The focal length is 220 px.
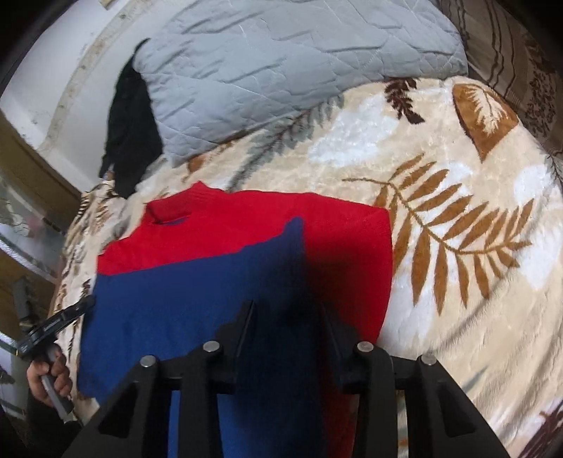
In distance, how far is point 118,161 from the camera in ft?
1.378

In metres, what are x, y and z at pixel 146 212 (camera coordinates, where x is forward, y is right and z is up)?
(0.277, -0.211, 0.053)

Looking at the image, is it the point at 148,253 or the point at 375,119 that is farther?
the point at 148,253

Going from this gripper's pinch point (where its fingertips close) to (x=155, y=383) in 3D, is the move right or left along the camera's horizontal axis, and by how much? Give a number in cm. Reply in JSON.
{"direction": "left", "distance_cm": 4.8}

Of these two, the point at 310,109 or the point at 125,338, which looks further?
the point at 310,109

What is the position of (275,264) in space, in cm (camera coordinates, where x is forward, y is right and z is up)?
(15.1, -0.7, -1.2)

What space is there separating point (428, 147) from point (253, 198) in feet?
0.611

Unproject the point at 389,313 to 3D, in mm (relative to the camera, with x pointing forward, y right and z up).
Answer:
(130, 70, -45)

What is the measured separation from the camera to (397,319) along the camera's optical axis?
12.5 centimetres

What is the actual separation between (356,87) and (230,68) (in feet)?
0.598

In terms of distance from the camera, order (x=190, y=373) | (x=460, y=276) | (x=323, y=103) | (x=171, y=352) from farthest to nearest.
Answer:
(x=323, y=103), (x=171, y=352), (x=460, y=276), (x=190, y=373)

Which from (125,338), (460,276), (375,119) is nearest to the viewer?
(460,276)

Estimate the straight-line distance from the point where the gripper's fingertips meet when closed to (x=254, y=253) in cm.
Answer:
5.5

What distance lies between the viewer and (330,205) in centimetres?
16.4

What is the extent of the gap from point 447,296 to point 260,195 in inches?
7.10

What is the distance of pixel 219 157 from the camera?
29.3 centimetres

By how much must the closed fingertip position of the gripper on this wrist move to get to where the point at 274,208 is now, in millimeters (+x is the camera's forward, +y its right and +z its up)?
(59, -11, 71)

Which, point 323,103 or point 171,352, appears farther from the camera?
point 323,103

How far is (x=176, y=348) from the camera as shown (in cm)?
15.2

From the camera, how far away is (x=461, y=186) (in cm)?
13.9

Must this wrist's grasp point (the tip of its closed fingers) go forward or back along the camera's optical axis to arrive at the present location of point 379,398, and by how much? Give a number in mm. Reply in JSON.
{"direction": "back", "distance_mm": 78}

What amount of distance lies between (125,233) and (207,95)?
305 mm

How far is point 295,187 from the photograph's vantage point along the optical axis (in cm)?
21.6

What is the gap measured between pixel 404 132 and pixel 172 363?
0.268 metres

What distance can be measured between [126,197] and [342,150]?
0.516 m

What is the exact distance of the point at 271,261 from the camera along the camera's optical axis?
15.5 centimetres

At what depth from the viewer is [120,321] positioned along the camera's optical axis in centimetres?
19.0
